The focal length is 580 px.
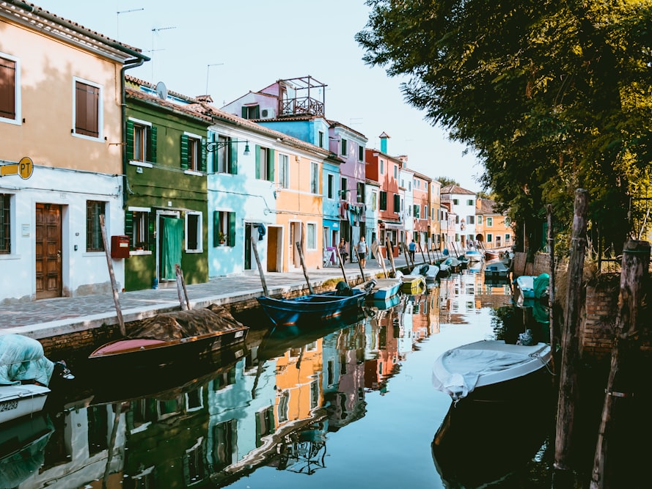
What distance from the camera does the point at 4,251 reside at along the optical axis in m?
12.7

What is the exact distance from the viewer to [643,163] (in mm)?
7829

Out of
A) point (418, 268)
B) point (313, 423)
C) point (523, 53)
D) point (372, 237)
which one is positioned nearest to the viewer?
point (313, 423)

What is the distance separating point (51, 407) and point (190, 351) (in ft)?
10.0

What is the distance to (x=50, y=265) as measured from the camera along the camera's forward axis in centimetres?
1402

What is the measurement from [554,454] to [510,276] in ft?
97.8

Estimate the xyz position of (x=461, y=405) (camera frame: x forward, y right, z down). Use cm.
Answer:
(799, 187, 221)

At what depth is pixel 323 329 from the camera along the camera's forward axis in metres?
16.7

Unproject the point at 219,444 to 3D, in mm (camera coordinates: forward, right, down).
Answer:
(7417, -1345, 2535)

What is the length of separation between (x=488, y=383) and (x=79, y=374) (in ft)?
22.5

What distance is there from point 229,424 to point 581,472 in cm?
454

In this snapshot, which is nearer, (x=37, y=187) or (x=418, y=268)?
(x=37, y=187)

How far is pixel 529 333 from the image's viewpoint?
32.4 ft

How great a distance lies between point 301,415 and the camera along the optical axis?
873 centimetres

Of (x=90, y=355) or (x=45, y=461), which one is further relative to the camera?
(x=90, y=355)

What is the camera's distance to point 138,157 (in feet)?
56.3

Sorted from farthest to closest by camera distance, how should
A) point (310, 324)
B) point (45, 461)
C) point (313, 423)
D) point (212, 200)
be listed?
point (212, 200), point (310, 324), point (313, 423), point (45, 461)

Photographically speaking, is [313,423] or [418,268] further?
[418,268]

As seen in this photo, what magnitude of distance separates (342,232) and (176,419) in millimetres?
26221

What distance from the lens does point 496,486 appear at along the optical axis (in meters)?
6.27

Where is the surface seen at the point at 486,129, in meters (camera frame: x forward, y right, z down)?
(11.69, 3.23, -2.32)

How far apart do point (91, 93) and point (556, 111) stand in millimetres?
11308

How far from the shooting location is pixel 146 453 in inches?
278
